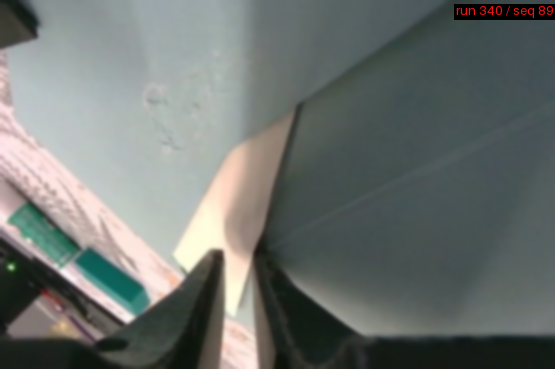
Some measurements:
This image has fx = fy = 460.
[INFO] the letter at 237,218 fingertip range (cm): 1.8
